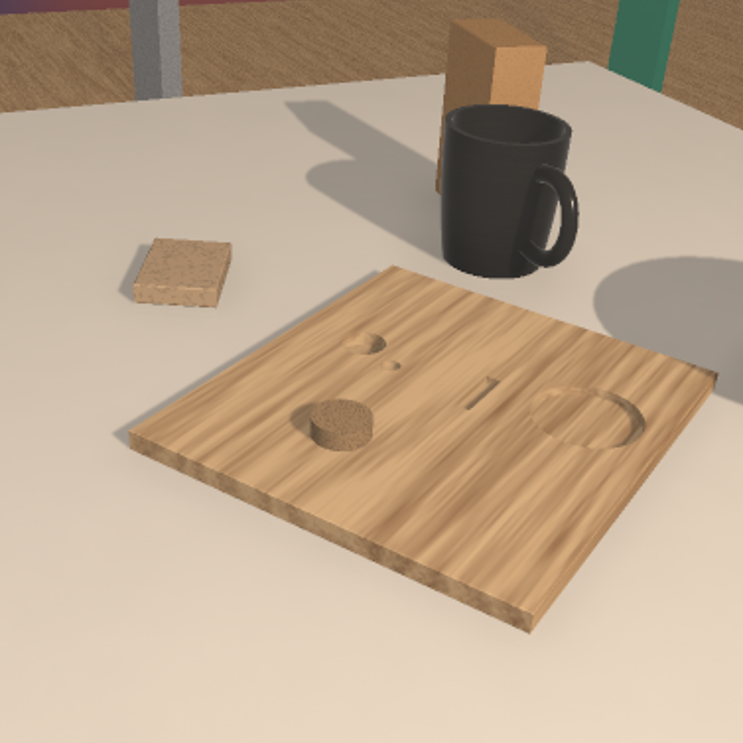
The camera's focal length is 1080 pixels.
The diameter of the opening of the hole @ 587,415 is 5.4 centimeters.
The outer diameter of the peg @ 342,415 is 2.8 centimeters.
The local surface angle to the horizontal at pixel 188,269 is 0°.
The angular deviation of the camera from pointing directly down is 59°.
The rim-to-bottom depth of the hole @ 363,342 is 0.8 centimeters.
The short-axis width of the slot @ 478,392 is 0.8 centimeters.
